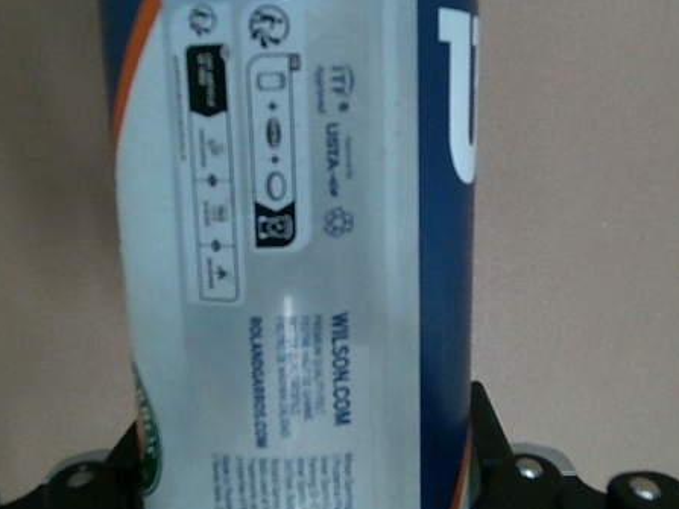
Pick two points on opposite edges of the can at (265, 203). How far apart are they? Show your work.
Real span ≈ 6.2 cm
Edges: (117, 203), (471, 203)
Span in the image = 471 − 117 = 354 px
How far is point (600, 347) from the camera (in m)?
0.208
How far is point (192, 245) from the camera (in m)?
0.095
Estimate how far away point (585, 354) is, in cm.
20.8
